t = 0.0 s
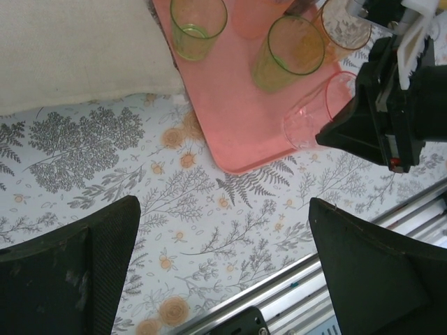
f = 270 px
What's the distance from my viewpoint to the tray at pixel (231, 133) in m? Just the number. 0.418
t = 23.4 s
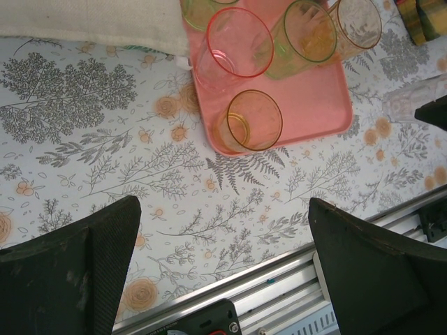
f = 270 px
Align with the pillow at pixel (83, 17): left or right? left
